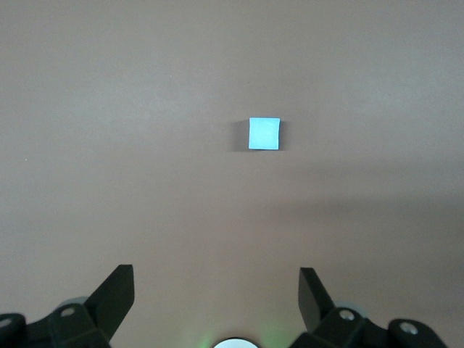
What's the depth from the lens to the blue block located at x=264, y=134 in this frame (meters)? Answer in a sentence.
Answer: In camera coordinates, the blue block located at x=264, y=134 has a depth of 0.561 m.
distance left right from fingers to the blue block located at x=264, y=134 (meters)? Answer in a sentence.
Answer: The off-center distance of the blue block located at x=264, y=134 from the gripper centerline is 0.069 m to the right.
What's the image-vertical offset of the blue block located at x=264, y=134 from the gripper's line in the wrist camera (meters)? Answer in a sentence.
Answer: To bring the jaws onto the blue block located at x=264, y=134 vertically in the wrist view, the gripper should travel 0.112 m up.
